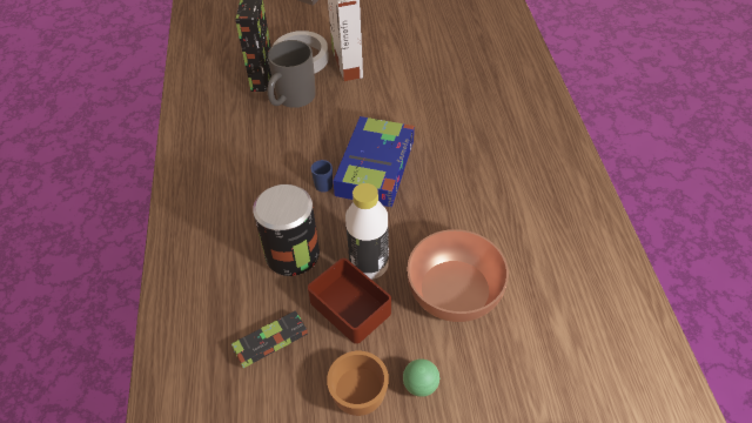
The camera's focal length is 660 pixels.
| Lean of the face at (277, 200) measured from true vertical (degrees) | 90° |
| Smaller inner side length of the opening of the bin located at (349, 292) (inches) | 2.4 in |
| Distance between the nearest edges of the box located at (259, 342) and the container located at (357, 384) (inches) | 2.6 in |
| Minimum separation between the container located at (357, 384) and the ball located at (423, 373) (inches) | 0.7 in |
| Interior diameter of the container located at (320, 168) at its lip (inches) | 1.1 in |
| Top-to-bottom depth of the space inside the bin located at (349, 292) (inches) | 1.3 in |
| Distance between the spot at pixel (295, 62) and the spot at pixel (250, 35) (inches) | 3.8 in |
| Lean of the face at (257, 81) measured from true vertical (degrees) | 0° |
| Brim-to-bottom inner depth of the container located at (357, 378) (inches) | 1.1 in |
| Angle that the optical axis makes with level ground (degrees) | 51° |
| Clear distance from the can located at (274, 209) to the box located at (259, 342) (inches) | 2.3 in |
